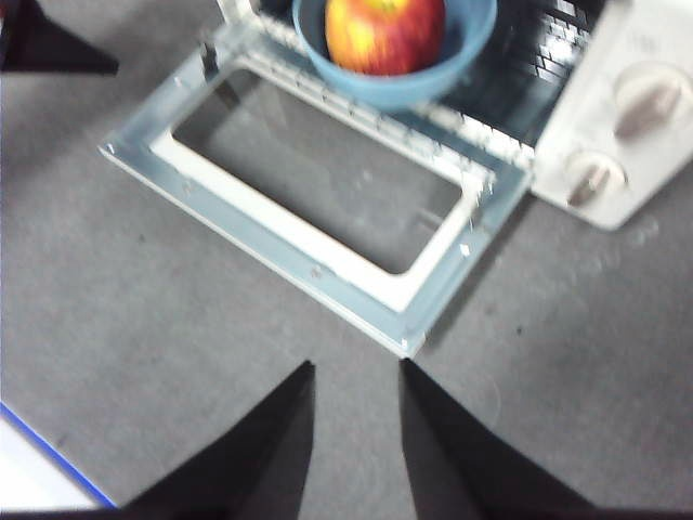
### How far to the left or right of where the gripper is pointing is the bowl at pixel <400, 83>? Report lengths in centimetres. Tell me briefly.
2.7 centimeters to the right.

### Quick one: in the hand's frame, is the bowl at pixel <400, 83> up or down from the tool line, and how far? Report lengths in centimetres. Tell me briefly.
Go 6.3 centimeters up.

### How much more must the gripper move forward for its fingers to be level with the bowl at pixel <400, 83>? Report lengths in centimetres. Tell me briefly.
The bowl at pixel <400, 83> is 21.6 centimeters ahead.

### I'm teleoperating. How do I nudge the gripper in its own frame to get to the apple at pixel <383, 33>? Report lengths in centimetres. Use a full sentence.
The fingertips need to go 1.7 centimeters to the right, 9.2 centimeters up and 22.4 centimeters forward.

